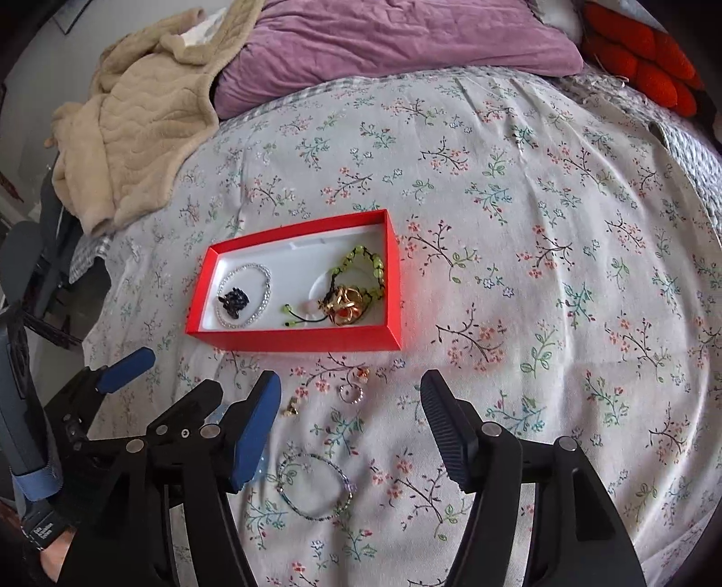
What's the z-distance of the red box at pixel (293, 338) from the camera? 19.8 cm
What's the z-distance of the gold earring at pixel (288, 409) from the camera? 21.2 cm
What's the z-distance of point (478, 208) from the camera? 23.0 cm
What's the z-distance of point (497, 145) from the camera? 24.0 cm
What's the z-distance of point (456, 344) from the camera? 19.6 cm
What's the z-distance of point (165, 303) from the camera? 32.0 cm
